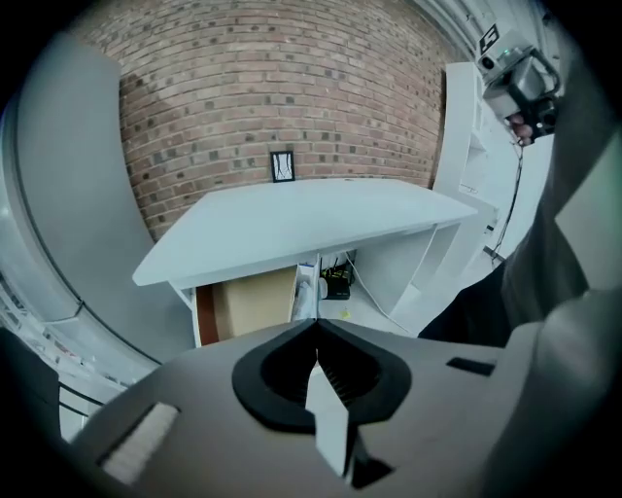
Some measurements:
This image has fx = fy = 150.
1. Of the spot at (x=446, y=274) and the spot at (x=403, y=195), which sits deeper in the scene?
The spot at (x=446, y=274)
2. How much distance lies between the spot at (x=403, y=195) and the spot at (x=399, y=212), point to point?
About 26.9 cm
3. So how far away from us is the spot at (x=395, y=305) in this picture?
About 78.2 cm
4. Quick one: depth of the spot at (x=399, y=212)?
About 37.1 cm
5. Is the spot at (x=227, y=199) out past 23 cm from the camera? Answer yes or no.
Yes
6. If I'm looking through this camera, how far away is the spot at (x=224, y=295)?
About 39.9 cm
